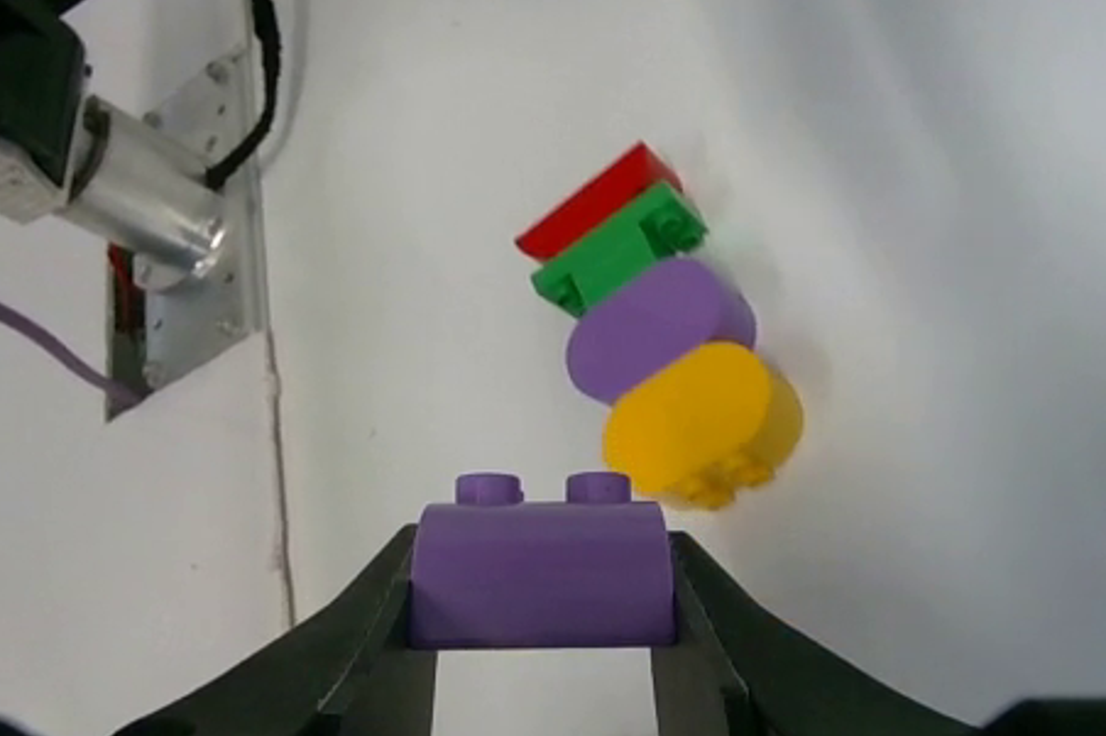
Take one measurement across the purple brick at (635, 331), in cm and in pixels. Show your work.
True size ~ 6.5 cm
Opposite edges: (566, 360), (736, 291)
Apparent size = sqrt((736 - 566)**2 + (360 - 291)**2) = 183 px
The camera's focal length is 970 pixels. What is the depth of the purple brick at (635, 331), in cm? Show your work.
Distance from the camera = focal length * true size / apparent size = 970 * 6.5 / 183 = 34.5 cm
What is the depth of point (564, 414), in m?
0.382
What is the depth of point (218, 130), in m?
0.554
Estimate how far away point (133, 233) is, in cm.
50.9
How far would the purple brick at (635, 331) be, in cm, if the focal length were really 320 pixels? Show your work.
Distance from the camera = focal length * true size / apparent size = 320 * 6.5 / 183 = 11.4 cm
